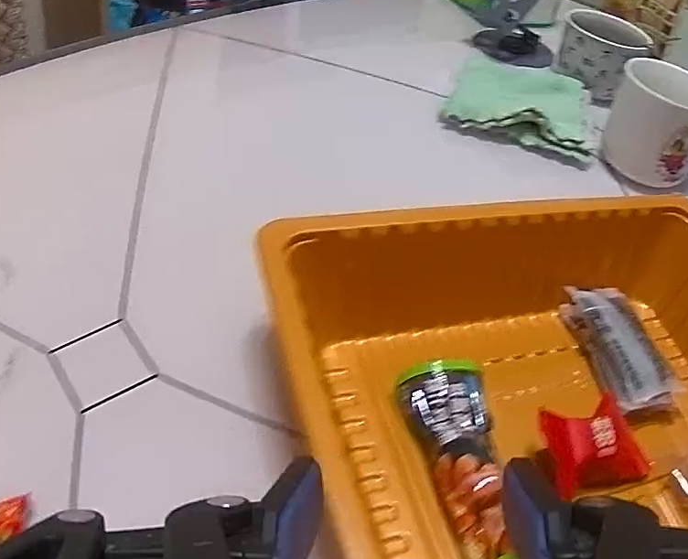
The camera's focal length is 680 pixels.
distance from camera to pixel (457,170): 501 millimetres
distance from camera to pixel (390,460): 316 millimetres
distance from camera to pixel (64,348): 347 millimetres
